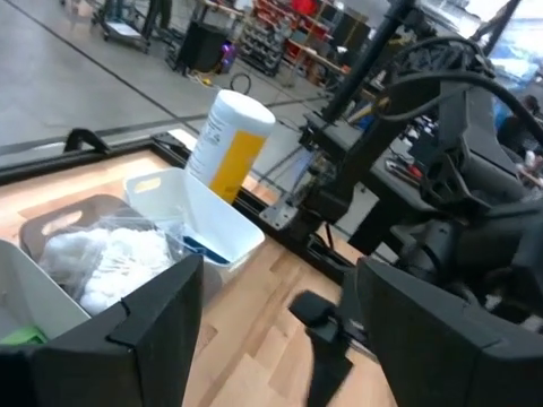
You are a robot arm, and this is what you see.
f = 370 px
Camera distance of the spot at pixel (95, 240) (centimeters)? Approximately 40.0 centimeters.
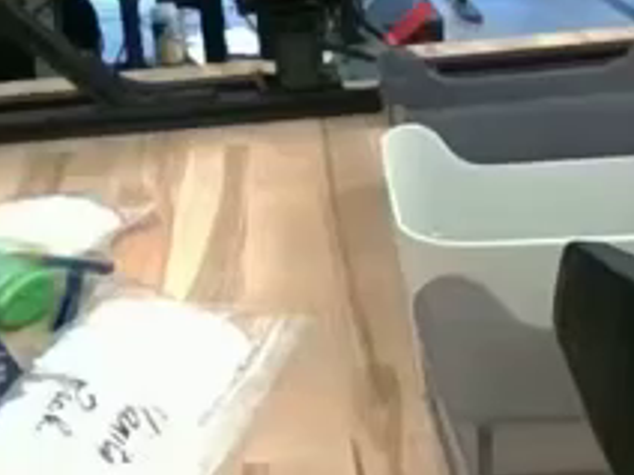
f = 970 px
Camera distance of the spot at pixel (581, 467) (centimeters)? Approximately 38.0 centimeters.
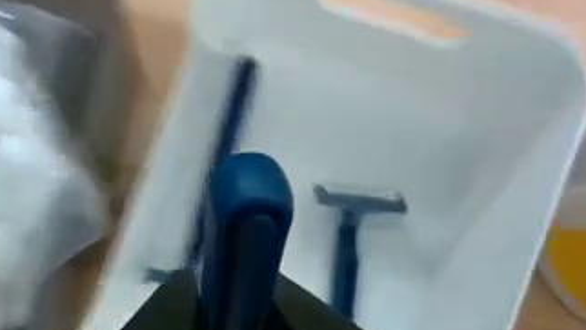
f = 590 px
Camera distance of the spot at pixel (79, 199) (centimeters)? Approximately 20.0 centimeters.
